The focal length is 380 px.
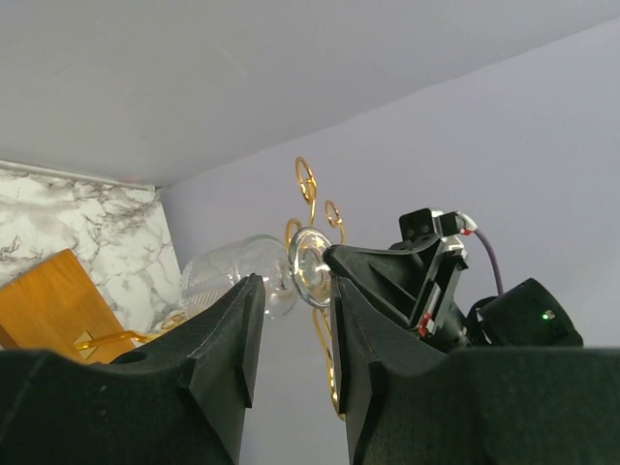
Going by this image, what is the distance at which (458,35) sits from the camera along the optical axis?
1.601 ft

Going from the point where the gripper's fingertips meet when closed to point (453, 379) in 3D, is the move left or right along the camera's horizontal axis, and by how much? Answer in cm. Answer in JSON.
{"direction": "right", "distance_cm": 2.0}

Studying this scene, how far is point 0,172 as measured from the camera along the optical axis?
17.13 inches

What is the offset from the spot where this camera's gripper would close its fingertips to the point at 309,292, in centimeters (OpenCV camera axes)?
(0.4, 1.8, 10.4)

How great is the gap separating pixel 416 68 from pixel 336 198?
9.47 inches

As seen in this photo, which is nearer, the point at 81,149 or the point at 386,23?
the point at 386,23

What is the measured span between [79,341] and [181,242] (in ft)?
1.021

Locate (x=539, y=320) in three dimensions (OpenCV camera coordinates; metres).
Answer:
(0.191, 0.070, 0.319)

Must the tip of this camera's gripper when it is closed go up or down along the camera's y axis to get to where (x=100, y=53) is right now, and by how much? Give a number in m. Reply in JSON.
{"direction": "up", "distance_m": 0.181}

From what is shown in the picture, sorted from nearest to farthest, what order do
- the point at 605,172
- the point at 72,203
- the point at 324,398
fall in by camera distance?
the point at 72,203
the point at 605,172
the point at 324,398

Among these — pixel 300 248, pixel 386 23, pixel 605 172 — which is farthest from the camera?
pixel 605 172

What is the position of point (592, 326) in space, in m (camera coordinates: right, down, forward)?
(0.418, 0.135, 0.562)

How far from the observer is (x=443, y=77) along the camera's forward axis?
603mm

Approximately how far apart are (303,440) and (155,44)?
661 millimetres

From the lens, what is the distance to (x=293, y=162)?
2.267ft

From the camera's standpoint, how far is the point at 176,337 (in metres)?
0.085

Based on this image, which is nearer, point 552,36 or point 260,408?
point 552,36

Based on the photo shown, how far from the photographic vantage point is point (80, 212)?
527mm

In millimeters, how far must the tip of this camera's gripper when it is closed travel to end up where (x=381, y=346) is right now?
73

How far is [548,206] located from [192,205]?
62.0cm

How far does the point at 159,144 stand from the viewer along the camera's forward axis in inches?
21.61

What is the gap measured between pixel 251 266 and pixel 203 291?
0.144 feet

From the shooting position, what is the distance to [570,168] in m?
0.568

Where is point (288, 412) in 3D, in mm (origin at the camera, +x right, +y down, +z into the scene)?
(-46, 323, 698)

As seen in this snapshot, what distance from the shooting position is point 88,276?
0.483m

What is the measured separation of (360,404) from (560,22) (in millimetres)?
665

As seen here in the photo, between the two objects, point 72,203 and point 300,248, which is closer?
point 300,248
